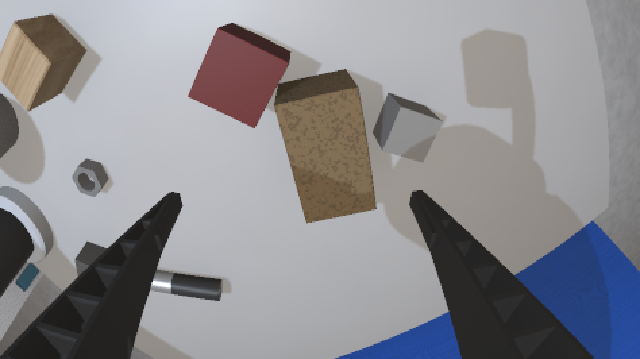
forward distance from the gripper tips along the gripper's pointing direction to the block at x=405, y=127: 7.9 cm
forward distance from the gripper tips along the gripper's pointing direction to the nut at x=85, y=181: 10.0 cm
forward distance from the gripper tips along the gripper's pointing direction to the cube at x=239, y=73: 6.9 cm
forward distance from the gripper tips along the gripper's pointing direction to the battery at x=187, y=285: 8.6 cm
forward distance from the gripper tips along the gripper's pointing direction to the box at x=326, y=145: 6.2 cm
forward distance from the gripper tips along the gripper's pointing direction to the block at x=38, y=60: 6.6 cm
